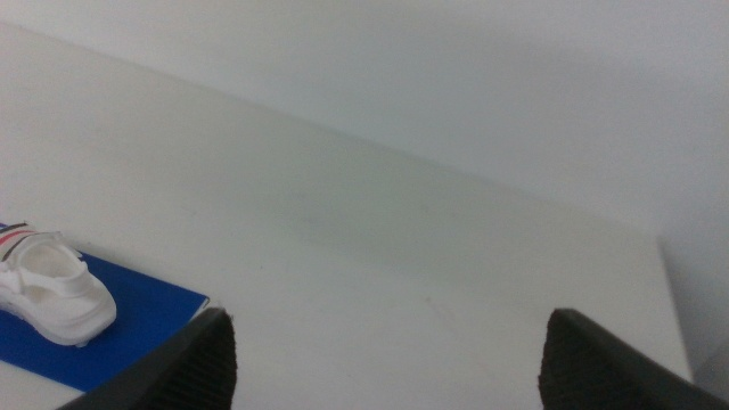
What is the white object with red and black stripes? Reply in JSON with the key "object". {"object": "shoe"}
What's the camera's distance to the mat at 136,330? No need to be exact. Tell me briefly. The z-distance from the camera to the mat at 136,330 is 0.37m.
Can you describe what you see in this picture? A white shoe sits on a flat blue rectangle at the left of a plain pale surface, with the dark tips of my gripper showing at the bottom edge.
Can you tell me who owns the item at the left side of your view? I can't tell who owns it from a photo.
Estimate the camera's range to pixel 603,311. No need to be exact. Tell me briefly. The z-distance from the camera to pixel 603,311 is 0.49m.
